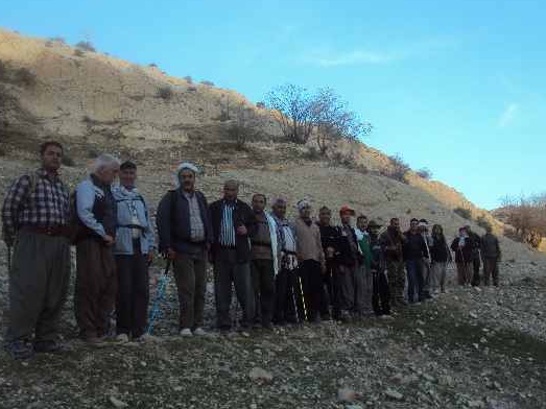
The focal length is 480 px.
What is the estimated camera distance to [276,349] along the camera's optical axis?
17.6ft

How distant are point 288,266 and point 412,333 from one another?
2111mm

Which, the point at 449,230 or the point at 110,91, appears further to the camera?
the point at 110,91

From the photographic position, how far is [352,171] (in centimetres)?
2668

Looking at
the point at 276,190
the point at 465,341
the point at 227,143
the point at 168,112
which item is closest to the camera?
the point at 465,341

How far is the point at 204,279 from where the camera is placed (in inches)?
223

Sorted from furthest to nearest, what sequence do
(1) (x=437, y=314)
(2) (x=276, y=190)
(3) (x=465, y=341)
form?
(2) (x=276, y=190) > (1) (x=437, y=314) > (3) (x=465, y=341)

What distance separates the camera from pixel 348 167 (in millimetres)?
28469

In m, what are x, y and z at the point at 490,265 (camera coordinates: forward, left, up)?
(12.15, -5.55, -1.56)

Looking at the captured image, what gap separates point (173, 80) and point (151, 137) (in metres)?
15.2

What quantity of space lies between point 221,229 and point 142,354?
188 cm

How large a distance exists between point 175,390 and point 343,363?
2.08 m

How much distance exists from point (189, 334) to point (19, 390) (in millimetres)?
1927

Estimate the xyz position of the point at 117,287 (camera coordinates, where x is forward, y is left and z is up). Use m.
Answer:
(4.97, 1.59, -0.85)

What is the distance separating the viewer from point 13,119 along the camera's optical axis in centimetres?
2482

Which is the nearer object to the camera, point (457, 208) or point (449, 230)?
point (449, 230)

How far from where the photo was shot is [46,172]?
4.42 metres

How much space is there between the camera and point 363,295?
7776mm

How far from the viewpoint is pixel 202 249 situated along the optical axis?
561 cm

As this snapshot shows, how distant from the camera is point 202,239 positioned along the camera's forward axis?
18.2 ft

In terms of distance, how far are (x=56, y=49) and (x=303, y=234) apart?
3520 cm

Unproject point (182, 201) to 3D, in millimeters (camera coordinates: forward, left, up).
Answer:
(5526, 1032, 29)

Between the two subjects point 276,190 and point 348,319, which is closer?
point 348,319
